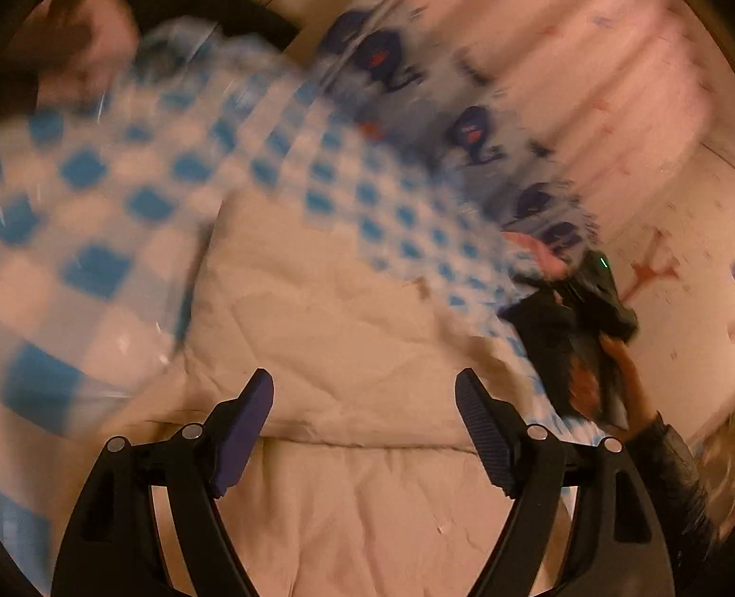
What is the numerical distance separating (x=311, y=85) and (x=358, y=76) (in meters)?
0.148

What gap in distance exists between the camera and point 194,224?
0.847ft

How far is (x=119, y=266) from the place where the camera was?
16.7 cm

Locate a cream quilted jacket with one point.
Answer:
(345, 348)

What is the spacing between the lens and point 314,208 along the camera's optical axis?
1.468 ft

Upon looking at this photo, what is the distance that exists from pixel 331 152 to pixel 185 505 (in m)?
0.624

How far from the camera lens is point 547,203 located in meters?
1.069

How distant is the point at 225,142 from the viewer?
1.150 ft

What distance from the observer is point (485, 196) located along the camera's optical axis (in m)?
1.034

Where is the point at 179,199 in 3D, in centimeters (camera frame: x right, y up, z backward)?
(-20.6, 11.0, -25.9)

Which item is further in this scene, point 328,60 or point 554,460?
point 328,60

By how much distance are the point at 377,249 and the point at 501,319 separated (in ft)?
1.288

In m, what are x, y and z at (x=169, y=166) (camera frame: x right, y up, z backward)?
(-0.236, 0.159, -0.263)

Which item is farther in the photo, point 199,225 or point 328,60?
point 328,60

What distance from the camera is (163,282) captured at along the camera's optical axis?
191 millimetres

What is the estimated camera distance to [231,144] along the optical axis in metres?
0.361

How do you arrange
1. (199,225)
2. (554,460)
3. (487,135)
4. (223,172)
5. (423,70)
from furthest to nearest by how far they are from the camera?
(487,135), (423,70), (223,172), (199,225), (554,460)

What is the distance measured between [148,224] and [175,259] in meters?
0.053

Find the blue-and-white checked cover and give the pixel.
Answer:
(100,268)

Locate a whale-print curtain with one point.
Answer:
(464, 126)
